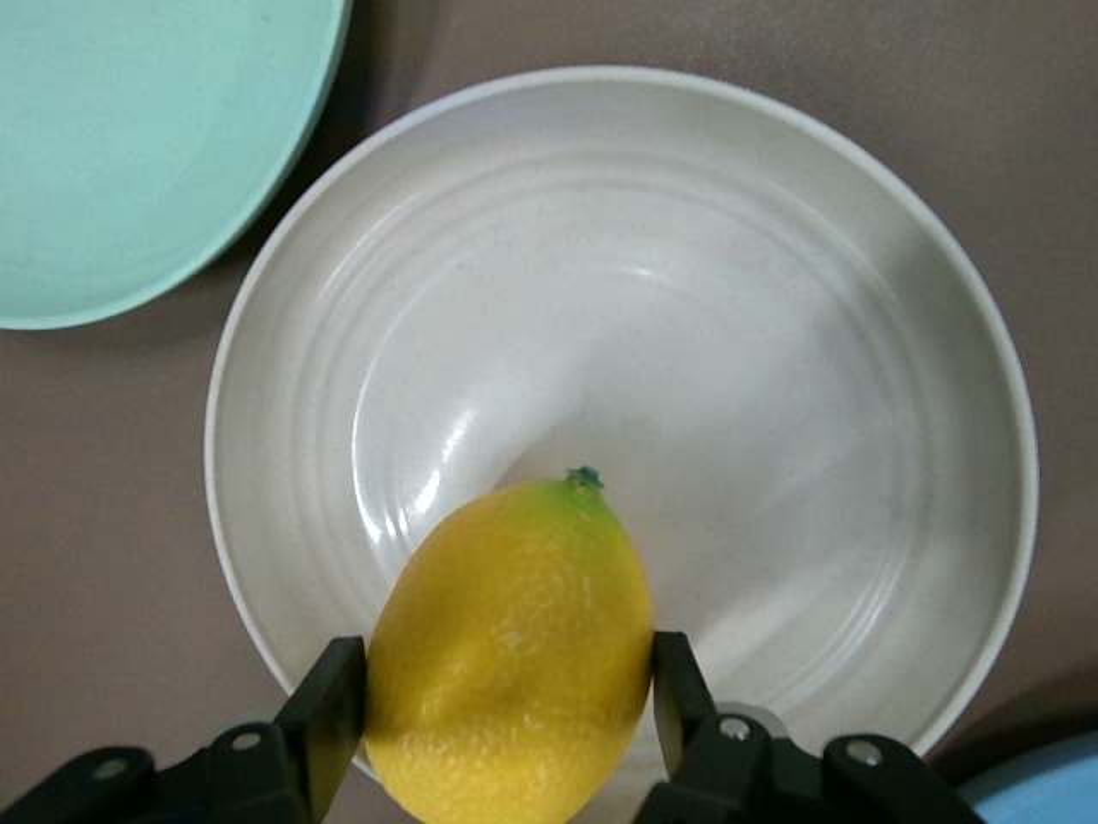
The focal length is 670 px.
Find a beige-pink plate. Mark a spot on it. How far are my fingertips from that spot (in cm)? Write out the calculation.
Where the fingertips would meet: at (509, 656), depth ~ 16.4 cm
Beige-pink plate: at (772, 342), depth ~ 15.6 cm
Forward = object depth - fingertip depth = 15.6 - 16.4 = -0.8 cm
Right of the fingertips ~ 6.3 cm
Down from the fingertips ~ -7.7 cm
Total distance = sqrt(forward**2 + right**2 + down**2) = sqrt((-0.8)**2 + 6.3**2 + (-7.7)**2) = 10.0 cm
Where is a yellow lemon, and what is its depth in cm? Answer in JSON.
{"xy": [517, 661], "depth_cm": 12.2}
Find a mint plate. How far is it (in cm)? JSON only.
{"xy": [139, 136], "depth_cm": 18.0}
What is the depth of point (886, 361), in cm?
14.9
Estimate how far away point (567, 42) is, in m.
0.160
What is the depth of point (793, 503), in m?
0.162
